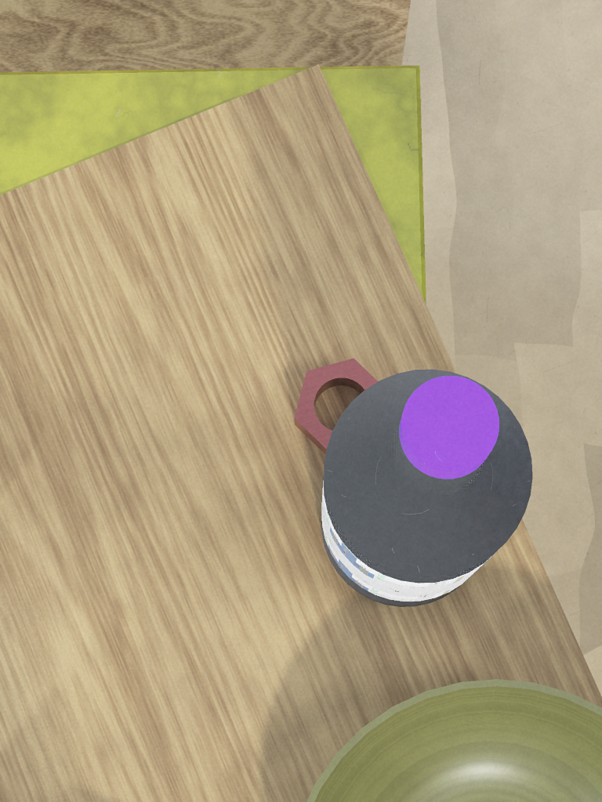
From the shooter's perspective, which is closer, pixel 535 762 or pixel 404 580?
pixel 404 580

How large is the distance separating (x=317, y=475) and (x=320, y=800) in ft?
0.495

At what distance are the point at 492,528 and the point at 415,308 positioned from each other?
9.33 inches

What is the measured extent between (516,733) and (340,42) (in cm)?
54.2

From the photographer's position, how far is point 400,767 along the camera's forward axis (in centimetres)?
86.9

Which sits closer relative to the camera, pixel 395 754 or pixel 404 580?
pixel 404 580

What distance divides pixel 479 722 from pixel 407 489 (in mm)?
230

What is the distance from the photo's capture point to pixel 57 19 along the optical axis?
1.205 metres

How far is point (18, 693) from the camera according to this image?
35.10 inches

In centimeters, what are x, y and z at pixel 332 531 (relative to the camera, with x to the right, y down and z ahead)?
(1.2, 5.1, 77.0)

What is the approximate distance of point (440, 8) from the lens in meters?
1.782

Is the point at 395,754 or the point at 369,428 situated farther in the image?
the point at 395,754

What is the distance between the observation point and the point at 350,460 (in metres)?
0.699

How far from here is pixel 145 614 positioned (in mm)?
897

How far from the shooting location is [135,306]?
920mm

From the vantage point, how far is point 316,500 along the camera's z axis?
2.970 feet

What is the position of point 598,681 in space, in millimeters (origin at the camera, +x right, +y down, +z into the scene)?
(253, 239, 1683)

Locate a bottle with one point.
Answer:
(422,485)
